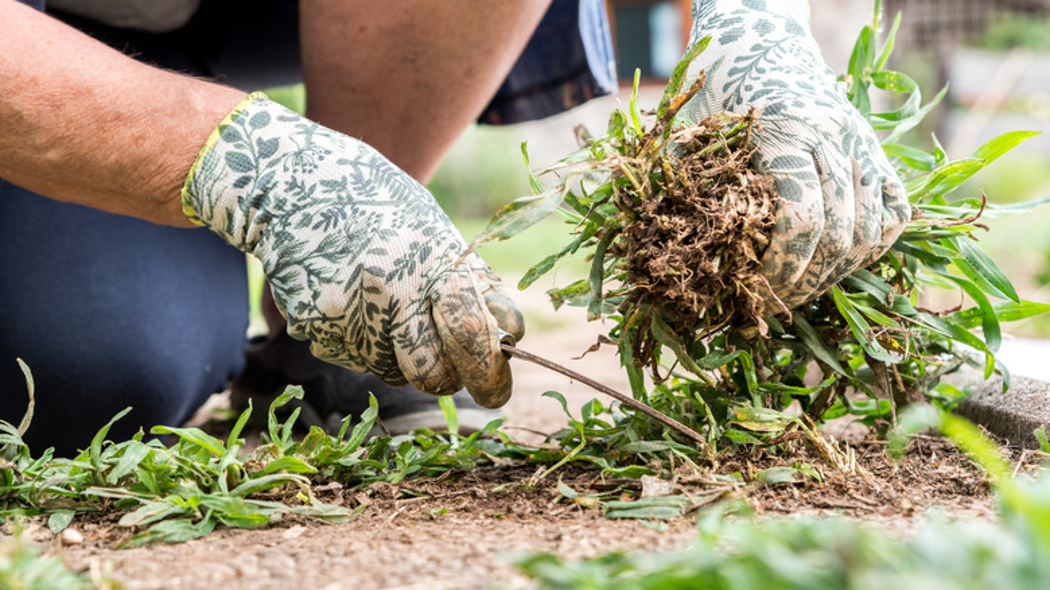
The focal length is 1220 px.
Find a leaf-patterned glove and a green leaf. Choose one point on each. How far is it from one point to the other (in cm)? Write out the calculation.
Leaf-patterned glove: pixel (354, 253), depth: about 59.8 cm
Green leaf: pixel (524, 213), depth: about 54.0 cm
Difference across the image: about 8.5 cm
Depth difference = 59.8 - 54.0 = 5.8 cm
Distance = sqrt(difference across the image^2 + depth difference^2) = sqrt(8.5^2 + 5.8^2) = 10.3 cm
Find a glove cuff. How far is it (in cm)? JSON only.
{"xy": [205, 152], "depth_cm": 61.3}
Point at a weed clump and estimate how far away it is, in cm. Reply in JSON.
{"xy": [696, 232], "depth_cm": 54.0}
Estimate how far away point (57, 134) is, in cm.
61.3
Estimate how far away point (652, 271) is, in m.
0.541
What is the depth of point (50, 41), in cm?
61.5
